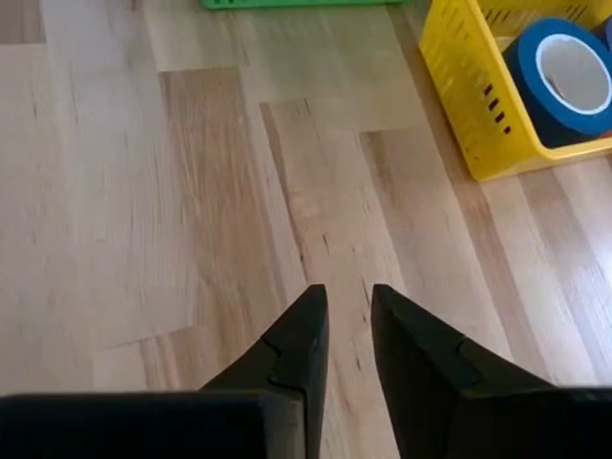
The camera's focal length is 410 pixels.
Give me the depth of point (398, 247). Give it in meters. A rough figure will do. 0.20 m
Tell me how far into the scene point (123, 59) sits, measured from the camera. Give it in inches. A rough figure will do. 8 in
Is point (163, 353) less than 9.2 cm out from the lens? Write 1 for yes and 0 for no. 0
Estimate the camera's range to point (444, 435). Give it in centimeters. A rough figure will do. 6 cm
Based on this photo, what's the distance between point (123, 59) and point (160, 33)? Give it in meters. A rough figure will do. 0.02 m
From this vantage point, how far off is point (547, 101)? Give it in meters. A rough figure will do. 0.17 m
